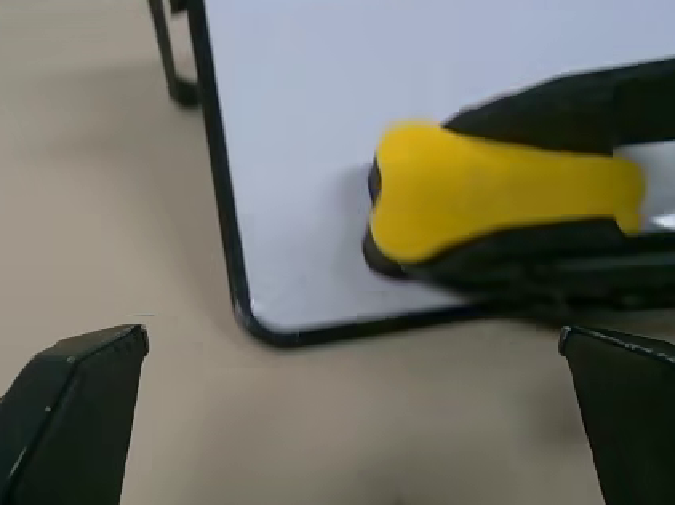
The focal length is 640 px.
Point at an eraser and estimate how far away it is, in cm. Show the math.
Pixel: (496, 194)
Edge pixels: (379, 190), (640, 215)
Span in the image = sqrt((640 - 379)**2 + (215 - 190)**2) = 262 px
Actual span ~ 6.3 cm
Distance = focal length * actual span / span in the image = 640 * 6.3 / 262 = 15.4 cm
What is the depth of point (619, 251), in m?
0.135
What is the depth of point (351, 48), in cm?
18.1
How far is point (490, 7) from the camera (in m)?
0.189
